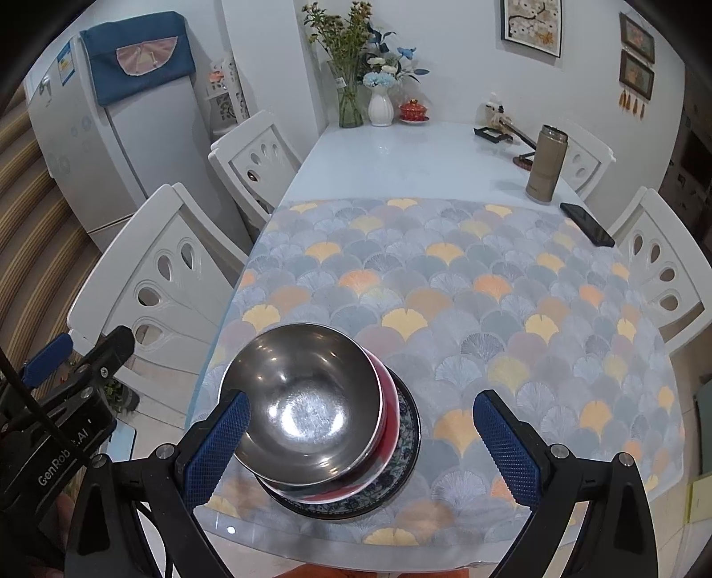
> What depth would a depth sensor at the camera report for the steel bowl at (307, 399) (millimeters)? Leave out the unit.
193
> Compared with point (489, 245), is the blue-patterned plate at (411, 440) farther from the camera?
No
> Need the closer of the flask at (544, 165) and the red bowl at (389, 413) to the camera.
red bowl
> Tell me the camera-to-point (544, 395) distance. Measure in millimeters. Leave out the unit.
250
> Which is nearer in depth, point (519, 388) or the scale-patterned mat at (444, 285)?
point (519, 388)
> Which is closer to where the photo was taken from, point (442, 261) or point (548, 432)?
point (548, 432)
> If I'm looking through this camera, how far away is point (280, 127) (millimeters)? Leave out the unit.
692
